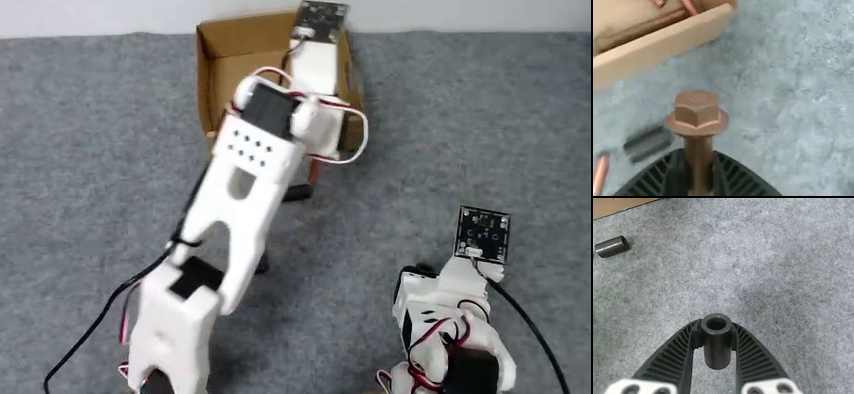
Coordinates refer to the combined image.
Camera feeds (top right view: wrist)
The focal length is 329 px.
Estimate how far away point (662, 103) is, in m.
0.227
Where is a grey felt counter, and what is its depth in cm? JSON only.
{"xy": [833, 76], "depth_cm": 24.6}
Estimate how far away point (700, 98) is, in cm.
11.9
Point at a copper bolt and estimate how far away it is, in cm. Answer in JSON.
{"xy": [696, 148], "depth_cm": 12.0}
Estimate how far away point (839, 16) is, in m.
0.239
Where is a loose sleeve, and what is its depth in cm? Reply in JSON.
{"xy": [648, 143], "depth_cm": 23.0}
